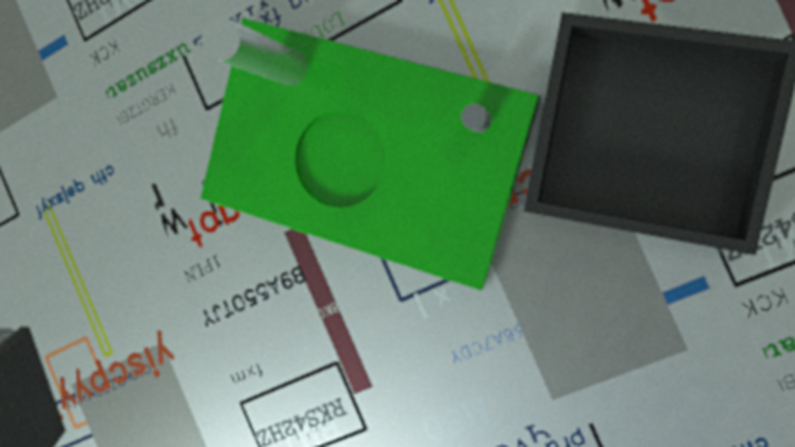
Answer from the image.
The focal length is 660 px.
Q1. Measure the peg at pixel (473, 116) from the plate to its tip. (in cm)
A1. 1.6

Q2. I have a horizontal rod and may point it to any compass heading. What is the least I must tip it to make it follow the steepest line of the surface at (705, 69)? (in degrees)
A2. 0

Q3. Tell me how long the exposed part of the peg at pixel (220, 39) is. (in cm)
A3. 6.2

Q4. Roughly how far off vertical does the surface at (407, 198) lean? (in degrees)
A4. 90

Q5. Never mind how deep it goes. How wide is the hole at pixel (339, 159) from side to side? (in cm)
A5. 4.6

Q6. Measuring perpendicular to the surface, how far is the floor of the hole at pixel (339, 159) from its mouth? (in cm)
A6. 0.4

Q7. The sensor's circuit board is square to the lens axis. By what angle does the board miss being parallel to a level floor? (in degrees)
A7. 17

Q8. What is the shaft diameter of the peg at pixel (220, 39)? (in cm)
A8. 1.7

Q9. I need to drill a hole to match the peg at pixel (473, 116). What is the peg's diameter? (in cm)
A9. 1.1

